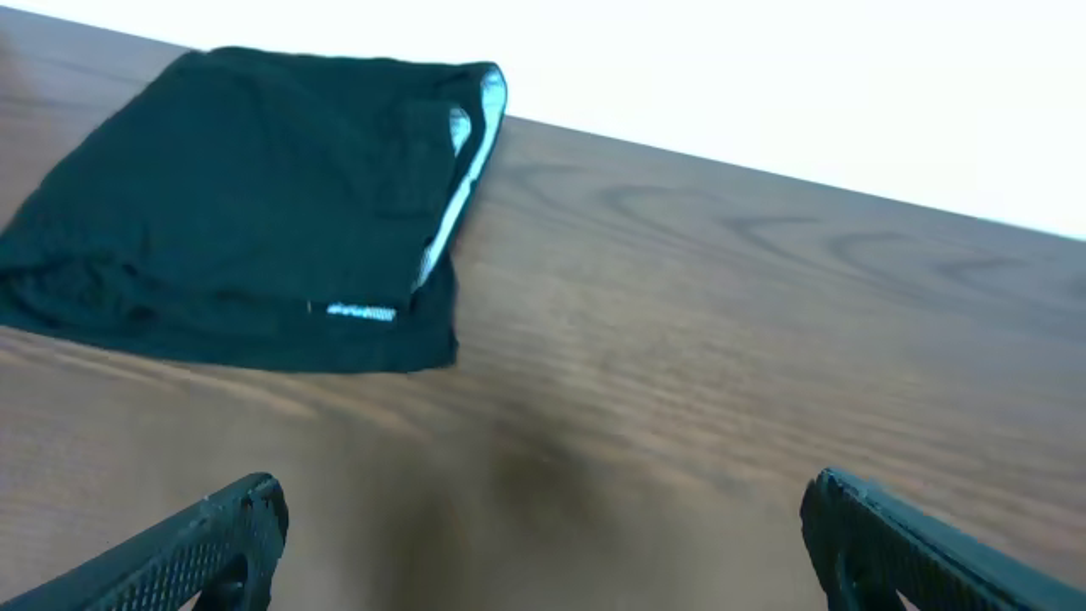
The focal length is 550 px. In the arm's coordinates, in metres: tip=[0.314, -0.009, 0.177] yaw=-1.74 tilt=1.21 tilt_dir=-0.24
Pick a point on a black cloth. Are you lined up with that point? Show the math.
Black cloth: at (216, 240)
Going straight down, the gripper lands: below the picture
Error right in the picture ≈ -0.162 m
Error up in the picture ≈ 0.195 m
Picture right, in the arm's axes = (cos(yaw), sin(yaw)) = (cos(-1.74), sin(-1.74)) = (-0.168, -0.986)
Picture up, in the arm's axes = (-sin(yaw), cos(yaw)) = (0.986, -0.168)
Move = error right * picture right + error up * picture up = -0.162 * (-0.168, -0.986) + 0.195 * (0.986, -0.168) = (0.219, 0.127) m
Goal = tip + move = (0.314, -0.009) + (0.219, 0.127) = (0.533, 0.118) m
Length of the move = sqrt(0.219^2 + 0.127^2) = 0.253 m
Lined up (within 0.02 m)? 0.253 >= 0.02, so no
